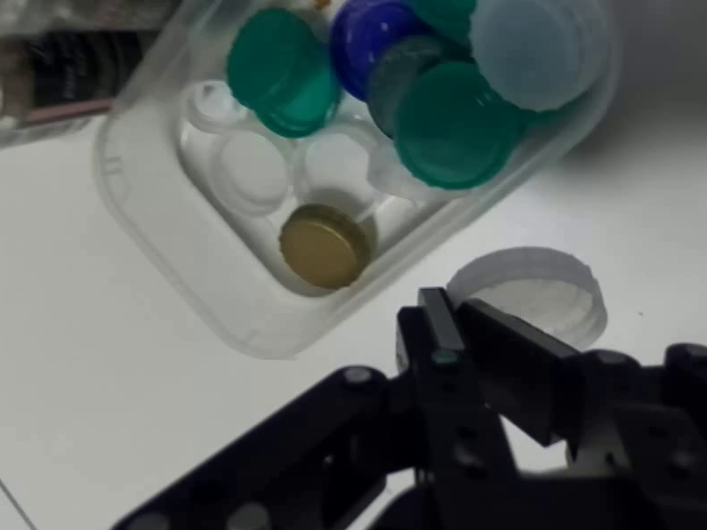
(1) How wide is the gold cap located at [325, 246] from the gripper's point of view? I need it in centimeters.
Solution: 4 cm
